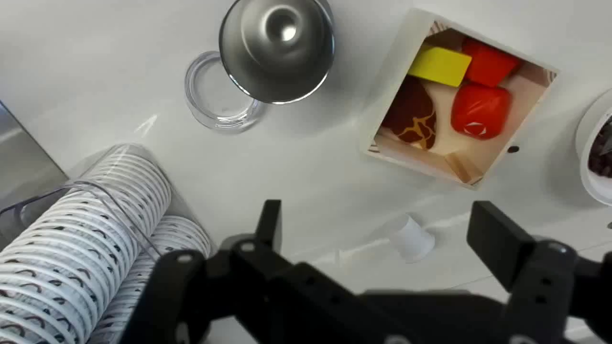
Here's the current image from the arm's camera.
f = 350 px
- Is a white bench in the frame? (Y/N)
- Y
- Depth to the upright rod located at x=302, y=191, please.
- I don't see an upright rod.
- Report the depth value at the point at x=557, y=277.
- I'd say 9.2 centimetres.
